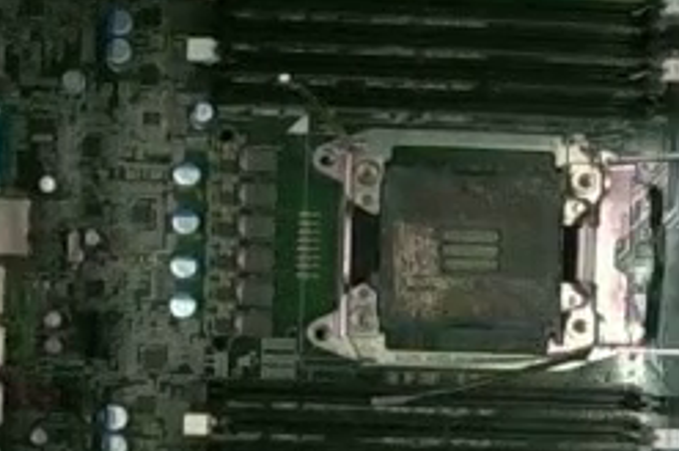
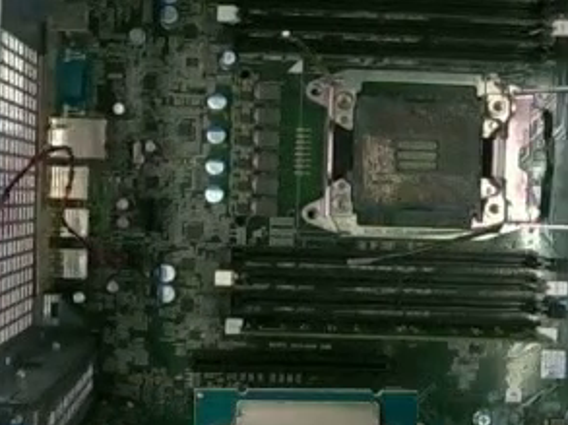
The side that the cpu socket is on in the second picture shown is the right.
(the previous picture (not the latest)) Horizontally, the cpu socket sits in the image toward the right.
